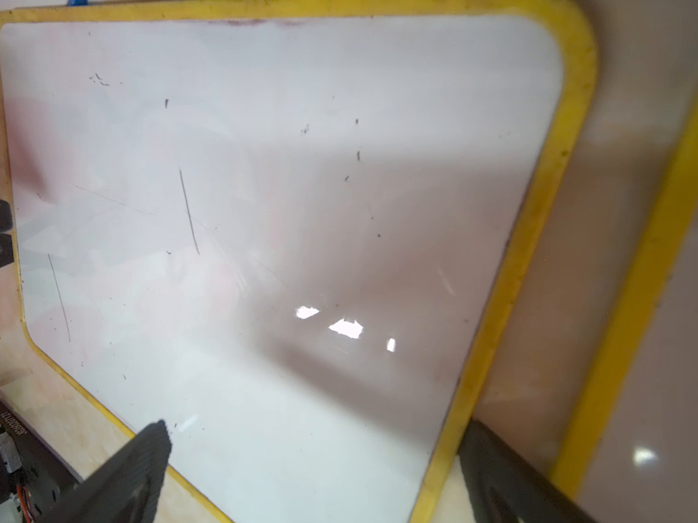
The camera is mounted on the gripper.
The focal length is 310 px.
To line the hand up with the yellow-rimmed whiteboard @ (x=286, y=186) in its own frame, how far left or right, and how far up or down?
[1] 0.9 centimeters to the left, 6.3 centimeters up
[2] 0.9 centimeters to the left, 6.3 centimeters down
[1] 0.9 centimeters to the left, 6.3 centimeters up
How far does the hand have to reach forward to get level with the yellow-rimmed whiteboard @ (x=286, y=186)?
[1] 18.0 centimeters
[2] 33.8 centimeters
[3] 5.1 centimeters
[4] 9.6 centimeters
[3] 5.1 centimeters
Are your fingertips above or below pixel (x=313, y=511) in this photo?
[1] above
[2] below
[1] above
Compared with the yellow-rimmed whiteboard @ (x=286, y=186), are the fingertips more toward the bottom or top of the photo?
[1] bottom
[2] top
[1] bottom
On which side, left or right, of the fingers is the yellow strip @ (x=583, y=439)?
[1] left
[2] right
[2] right
